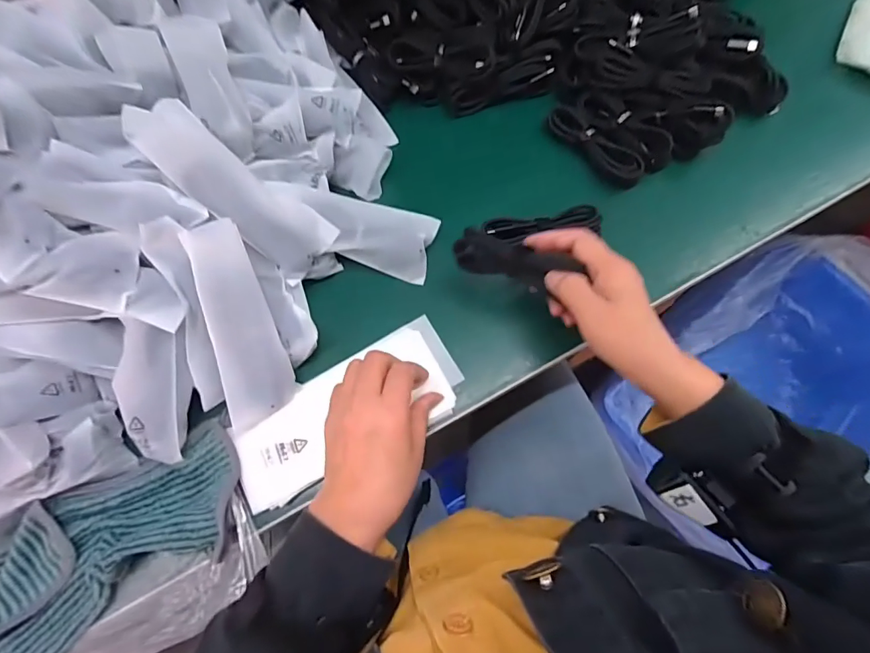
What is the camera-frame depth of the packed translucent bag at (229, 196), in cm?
36.1
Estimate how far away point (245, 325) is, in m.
0.35
